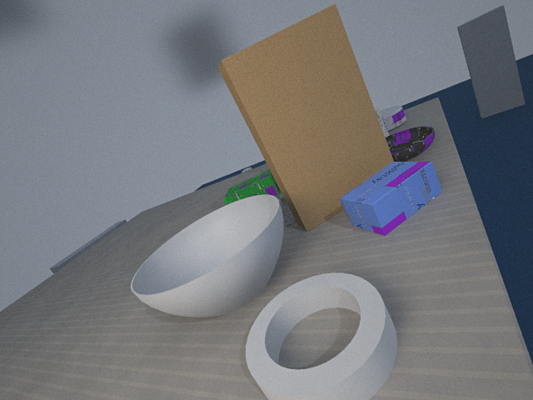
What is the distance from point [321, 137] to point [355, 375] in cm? 28.3 cm.
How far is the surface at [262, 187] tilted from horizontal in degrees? 90 degrees.
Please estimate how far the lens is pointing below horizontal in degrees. 17 degrees.
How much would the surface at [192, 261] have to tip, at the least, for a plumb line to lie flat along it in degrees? 35 degrees.
